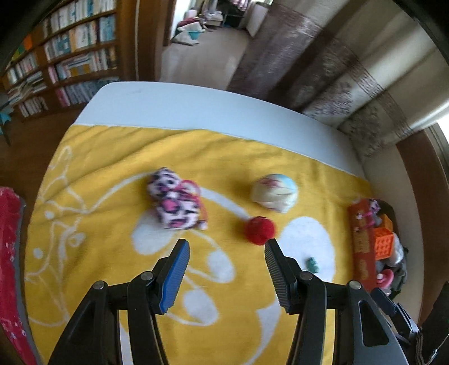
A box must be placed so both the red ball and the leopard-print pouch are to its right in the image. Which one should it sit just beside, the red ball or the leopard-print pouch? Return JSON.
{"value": "the leopard-print pouch"}
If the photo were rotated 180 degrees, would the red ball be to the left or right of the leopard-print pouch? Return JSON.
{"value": "left"}
